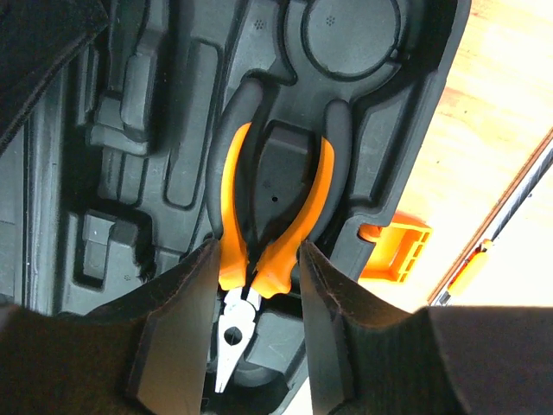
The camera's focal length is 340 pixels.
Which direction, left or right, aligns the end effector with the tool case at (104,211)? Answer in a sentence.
That's left.
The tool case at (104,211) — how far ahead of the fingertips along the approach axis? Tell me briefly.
22 millimetres or so.
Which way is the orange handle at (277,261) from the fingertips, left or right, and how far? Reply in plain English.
8 millimetres right to line up with the orange handle at (277,261).
